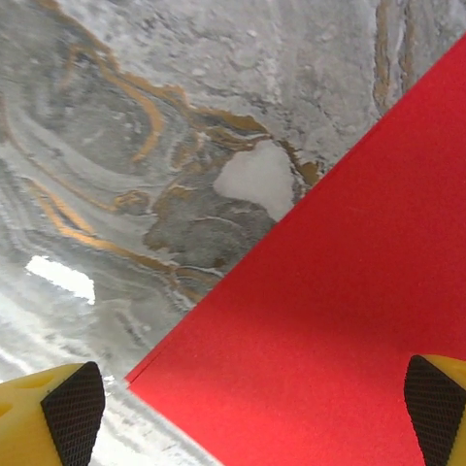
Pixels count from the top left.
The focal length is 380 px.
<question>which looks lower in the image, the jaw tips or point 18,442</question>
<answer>point 18,442</answer>
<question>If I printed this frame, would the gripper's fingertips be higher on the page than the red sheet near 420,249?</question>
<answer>no</answer>
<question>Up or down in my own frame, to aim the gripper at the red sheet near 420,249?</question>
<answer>up</answer>
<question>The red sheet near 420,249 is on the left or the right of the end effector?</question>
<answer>right</answer>
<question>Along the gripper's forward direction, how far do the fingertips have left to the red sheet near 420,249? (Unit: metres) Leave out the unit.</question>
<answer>0.017</answer>
